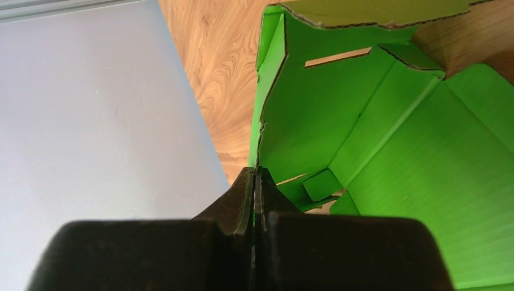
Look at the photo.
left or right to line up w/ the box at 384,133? right
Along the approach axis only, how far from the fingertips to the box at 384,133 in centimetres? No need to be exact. roughly 2 centimeters
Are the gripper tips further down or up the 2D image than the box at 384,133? down
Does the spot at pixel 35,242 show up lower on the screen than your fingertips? yes
